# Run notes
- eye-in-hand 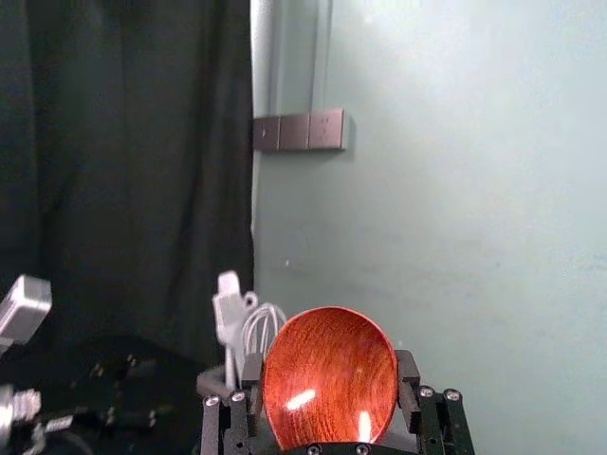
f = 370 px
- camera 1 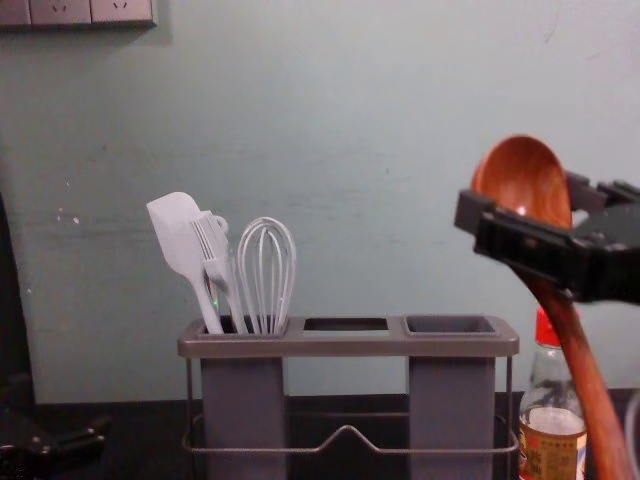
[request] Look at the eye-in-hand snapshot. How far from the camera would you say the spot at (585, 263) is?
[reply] Roughly 64.9 centimeters.
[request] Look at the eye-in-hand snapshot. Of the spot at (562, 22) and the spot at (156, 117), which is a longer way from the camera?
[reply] The spot at (156, 117).
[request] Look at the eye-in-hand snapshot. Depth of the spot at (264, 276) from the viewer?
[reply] Roughly 102.9 centimeters.
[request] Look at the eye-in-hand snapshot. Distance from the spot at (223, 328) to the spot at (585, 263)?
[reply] Roughly 64.4 centimeters.
